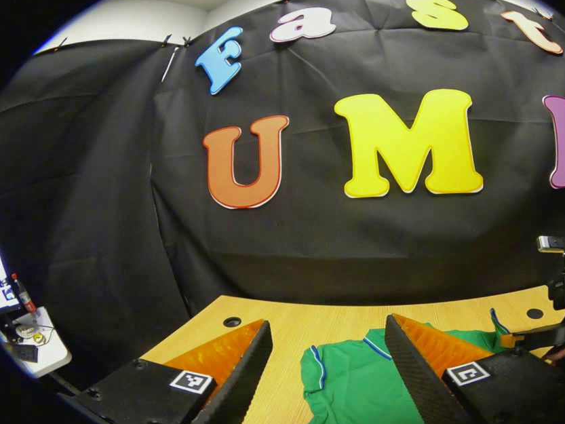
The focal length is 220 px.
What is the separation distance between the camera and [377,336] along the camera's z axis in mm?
350

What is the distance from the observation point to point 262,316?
0.529m

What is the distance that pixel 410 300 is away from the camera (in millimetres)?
474

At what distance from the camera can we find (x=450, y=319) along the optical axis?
0.348m
